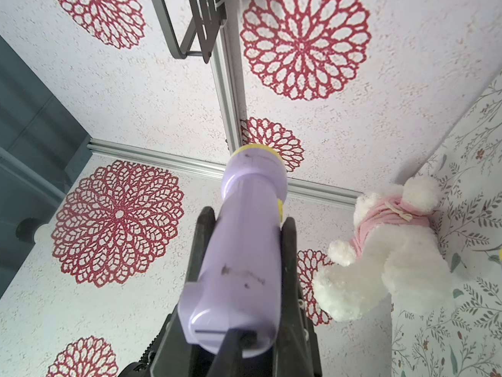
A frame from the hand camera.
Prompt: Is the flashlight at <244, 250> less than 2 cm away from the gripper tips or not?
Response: No.

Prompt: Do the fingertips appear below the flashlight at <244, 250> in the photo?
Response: Yes.

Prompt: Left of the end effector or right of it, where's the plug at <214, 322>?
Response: Left.

